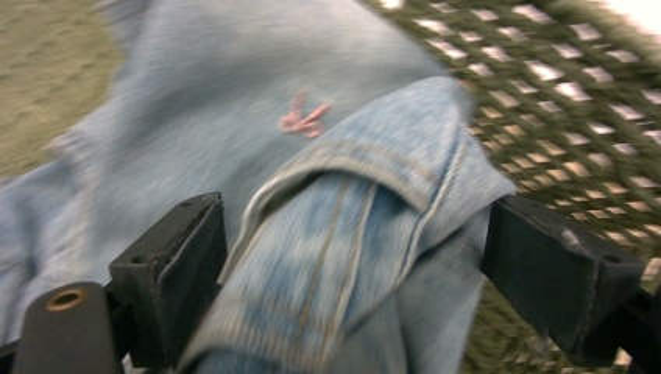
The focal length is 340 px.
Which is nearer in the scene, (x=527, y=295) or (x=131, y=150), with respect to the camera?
(x=527, y=295)

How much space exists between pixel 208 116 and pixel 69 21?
0.364 ft

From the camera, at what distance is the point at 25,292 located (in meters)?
0.164

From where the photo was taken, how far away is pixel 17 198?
16.8 centimetres

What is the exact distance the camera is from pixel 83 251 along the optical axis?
0.164 m

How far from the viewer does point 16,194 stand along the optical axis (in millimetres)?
168

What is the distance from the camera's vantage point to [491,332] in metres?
0.178

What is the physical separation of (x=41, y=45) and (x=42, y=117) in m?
0.045

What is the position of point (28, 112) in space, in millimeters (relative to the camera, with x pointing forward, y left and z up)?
(185, 166, 41)

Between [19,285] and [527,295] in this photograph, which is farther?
[19,285]

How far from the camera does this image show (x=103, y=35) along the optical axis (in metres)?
0.199

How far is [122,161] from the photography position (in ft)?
0.563

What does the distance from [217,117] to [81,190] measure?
0.077 m

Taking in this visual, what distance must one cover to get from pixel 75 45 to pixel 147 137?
0.271 feet

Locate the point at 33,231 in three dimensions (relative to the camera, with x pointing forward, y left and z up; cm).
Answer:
(17.0, 15.1, -2.2)

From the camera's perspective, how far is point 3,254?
165 mm
